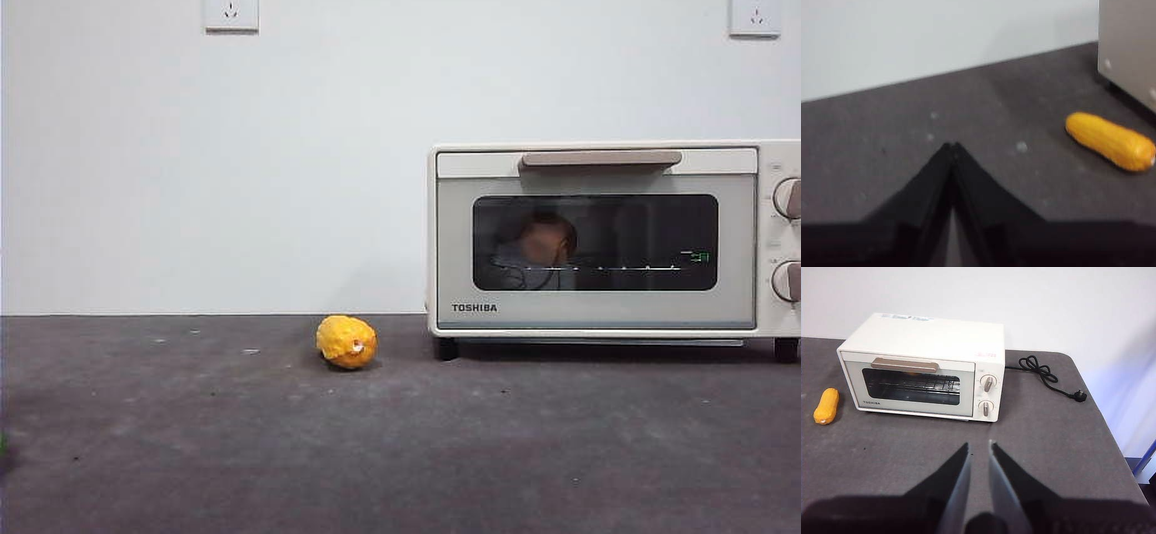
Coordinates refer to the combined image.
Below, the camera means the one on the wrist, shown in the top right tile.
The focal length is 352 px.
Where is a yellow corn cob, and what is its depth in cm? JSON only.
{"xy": [1111, 141], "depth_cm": 43.9}
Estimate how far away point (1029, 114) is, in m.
0.586
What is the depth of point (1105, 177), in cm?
43.1
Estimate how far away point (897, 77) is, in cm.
80.0
